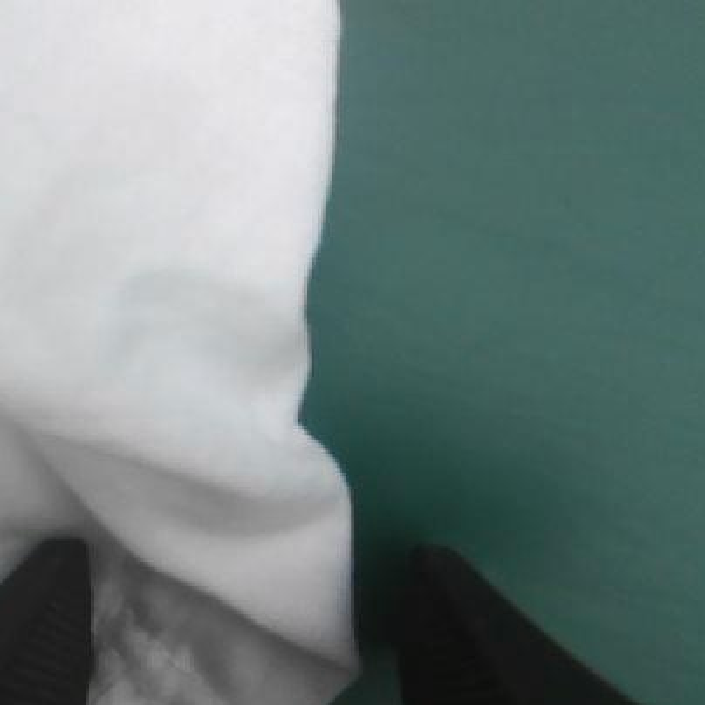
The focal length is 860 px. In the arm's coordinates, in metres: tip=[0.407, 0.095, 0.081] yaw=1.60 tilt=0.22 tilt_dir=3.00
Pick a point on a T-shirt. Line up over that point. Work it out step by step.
T-shirt: at (205, 700)
Where the gripper would land: (245, 604)
Offset right in the picture ≈ -0.005 m
Offset up in the picture ≈ -0.014 m
Picture right, in the arm's axes = (cos(yaw), sin(yaw)) = (cos(1.60), sin(1.60)) = (-0.029, 1.000)
Picture up, in the arm's axes = (-sin(yaw), cos(yaw)) = (-1.000, -0.029)
Move = offset right * picture right + offset up * picture up = -0.005 * (-0.029, 1.000) + (-0.014) * (-1.000, -0.029) = (0.014, -0.005) m
New position = tip + move = (0.407, 0.095) + (0.014, -0.005) = (0.421, 0.090) m
Length of the move = sqrt(0.014^2 + (-0.005)^2) = 0.015 m
Lined up to begin with (within 0.02 m)? 0.015 < 0.02, so yes
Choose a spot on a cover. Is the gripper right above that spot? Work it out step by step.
Cover: at (98, 227)
Where the gripper would land: (245, 604)
Offset right in the picture ≈ -0.019 m
Offset up in the picture ≈ 0.053 m
Picture right, in the arm's axes = (cos(yaw), sin(yaw)) = (cos(1.60), sin(1.60)) = (-0.029, 1.000)
Picture up, in the arm's axes = (-sin(yaw), cos(yaw)) = (-1.000, -0.029)
Move = offset right * picture right + offset up * picture up = -0.019 * (-0.029, 1.000) + 0.053 * (-1.000, -0.029) = (-0.052, -0.021) m
New position = tip + move = (0.407, 0.095) + (-0.052, -0.021) = (0.355, 0.074) m
Length of the move = sqrt((-0.052)^2 + (-0.021)^2) = 0.056 m
Lined up (within 0.02 m)? 0.056 >= 0.02, so no
